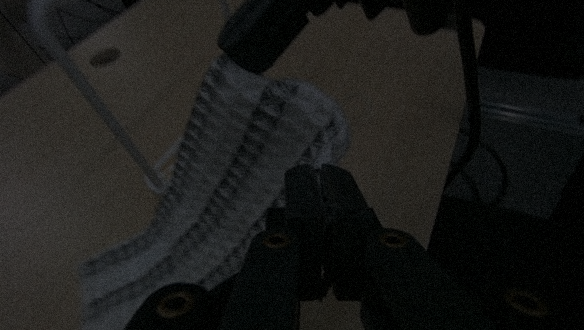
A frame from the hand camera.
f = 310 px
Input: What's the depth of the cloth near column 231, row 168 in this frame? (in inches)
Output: 7.3 inches
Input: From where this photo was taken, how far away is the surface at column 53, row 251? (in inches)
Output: 11.2 inches
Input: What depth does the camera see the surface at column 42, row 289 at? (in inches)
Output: 10.3 inches
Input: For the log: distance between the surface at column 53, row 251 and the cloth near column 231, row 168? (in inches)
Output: 8.8 inches
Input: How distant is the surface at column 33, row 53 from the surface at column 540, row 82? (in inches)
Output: 88.3 inches
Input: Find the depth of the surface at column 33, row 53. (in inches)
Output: 56.1 inches
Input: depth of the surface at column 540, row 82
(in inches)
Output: 51.4 inches
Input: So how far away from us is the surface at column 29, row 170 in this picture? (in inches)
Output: 13.9 inches
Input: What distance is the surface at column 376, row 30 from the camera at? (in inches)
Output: 17.6 inches
